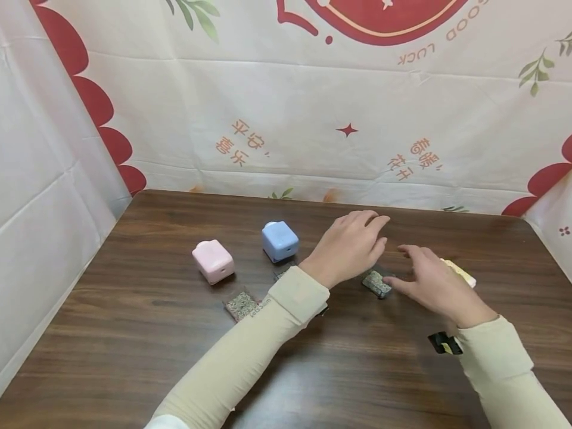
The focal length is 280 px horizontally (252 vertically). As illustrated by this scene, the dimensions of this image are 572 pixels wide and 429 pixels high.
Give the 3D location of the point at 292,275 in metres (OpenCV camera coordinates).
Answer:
(0.008, 0.090, 0.373)

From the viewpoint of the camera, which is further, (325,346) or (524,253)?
(524,253)

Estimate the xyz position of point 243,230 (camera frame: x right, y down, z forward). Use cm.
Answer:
(-9.6, 4.1, 64.5)

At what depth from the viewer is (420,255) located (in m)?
0.435

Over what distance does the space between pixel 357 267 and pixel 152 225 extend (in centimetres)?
48.3

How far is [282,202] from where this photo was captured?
0.738 m

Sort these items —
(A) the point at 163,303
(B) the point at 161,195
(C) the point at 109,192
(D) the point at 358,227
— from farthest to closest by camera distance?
1. (B) the point at 161,195
2. (C) the point at 109,192
3. (A) the point at 163,303
4. (D) the point at 358,227

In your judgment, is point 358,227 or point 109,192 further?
point 109,192

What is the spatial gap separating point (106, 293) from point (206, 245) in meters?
0.213

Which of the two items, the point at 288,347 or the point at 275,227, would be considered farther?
the point at 275,227

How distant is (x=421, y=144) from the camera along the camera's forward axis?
588mm

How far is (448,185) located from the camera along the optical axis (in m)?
0.664

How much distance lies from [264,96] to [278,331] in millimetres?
440

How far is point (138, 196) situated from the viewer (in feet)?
2.383

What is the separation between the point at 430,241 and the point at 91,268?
0.735 meters

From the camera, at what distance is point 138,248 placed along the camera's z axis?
1.993ft

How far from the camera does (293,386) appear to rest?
1.429 feet

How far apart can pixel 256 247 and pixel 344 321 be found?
0.791 ft

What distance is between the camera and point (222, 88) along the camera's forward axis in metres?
0.512

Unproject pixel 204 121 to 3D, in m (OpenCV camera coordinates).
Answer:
(-0.163, -0.205, 0.567)

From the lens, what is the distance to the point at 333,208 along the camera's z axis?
75.0 centimetres

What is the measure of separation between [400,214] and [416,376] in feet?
1.335

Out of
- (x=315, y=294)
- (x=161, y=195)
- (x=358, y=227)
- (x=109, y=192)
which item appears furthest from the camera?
(x=161, y=195)
